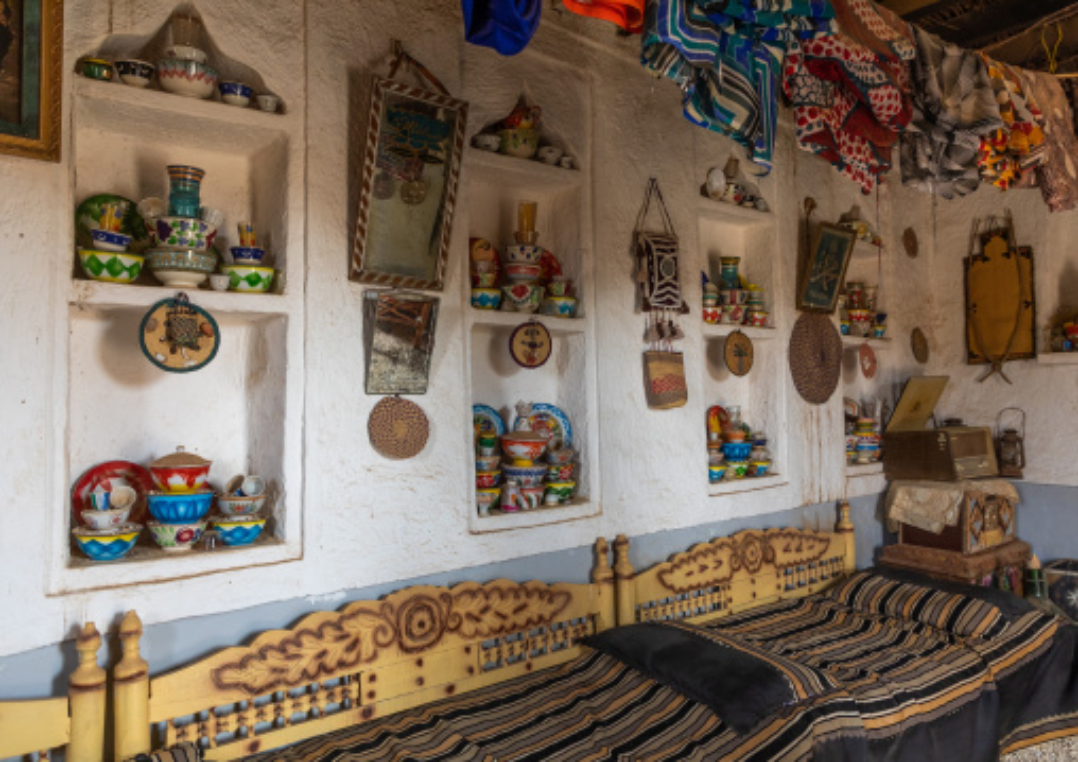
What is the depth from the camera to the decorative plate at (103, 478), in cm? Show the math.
Opposite edges: (72, 486), (154, 486)
True size across the view: about 21.6 cm
Size in the image = 154 - 72 = 82 px
Focal length: about 730 px
Depth = focal length * true size / size in the image = 730 * 21.6 / 82 = 192.3 cm
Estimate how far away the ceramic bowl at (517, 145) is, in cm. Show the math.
Opposite edges: (500, 143), (538, 143)
True size across the view: about 12.9 cm
Size in the image = 538 - 500 = 38 px
Depth = focal length * true size / size in the image = 730 * 12.9 / 38 = 247.8 cm
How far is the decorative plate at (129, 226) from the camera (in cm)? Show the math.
Opposite edges: (75, 226), (146, 226)
True size across the view: about 17.9 cm
Size in the image = 146 - 75 = 71 px
Depth = focal length * true size / size in the image = 730 * 17.9 / 71 = 184.0 cm
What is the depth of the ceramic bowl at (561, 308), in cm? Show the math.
Opposite edges: (542, 305), (576, 307)
True size across the view: about 11.9 cm
Size in the image = sqrt((576 - 542)^2 + (307 - 305)^2) = 34 px
Depth = focal length * true size / size in the image = 730 * 11.9 / 34 = 255.5 cm
